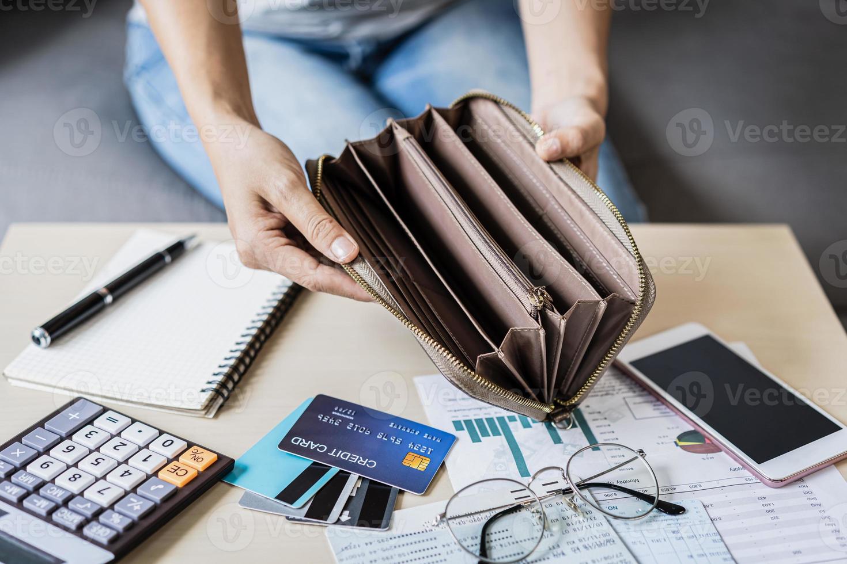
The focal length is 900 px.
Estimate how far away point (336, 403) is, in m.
0.522
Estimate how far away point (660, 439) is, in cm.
51.0
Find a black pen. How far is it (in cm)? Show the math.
Location: (106, 294)
Opposite edges: (34, 342), (193, 237)
Span in the image = sqrt((193 - 34)^2 + (342 - 237)^2) = 191 px
True span: about 12.4 cm
Depth = focal length * true span / span in the image = 900 * 12.4 / 191 = 58.4 cm
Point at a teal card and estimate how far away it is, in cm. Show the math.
Location: (280, 468)
Opposite edges: (235, 462), (335, 474)
Span in the image = sqrt((335 - 235)^2 + (474 - 462)^2) = 101 px
True span: about 5.3 cm
Depth = focal length * true span / span in the image = 900 * 5.3 / 101 = 47.2 cm
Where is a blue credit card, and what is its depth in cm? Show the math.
Location: (369, 443)
Opposite edges: (293, 426), (442, 460)
Span in the image = sqrt((442 - 293)^2 + (460 - 426)^2) = 153 px
True span: about 8.4 cm
Depth = focal length * true span / span in the image = 900 * 8.4 / 153 = 49.4 cm
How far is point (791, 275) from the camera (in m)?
0.658
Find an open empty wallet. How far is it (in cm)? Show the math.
Location: (490, 254)
Opposite edges: (367, 140), (607, 365)
Span in the image = sqrt((607 - 367)^2 + (365 - 140)^2) = 329 px
True span: about 18.7 cm
Depth = focal length * true span / span in the image = 900 * 18.7 / 329 = 51.2 cm
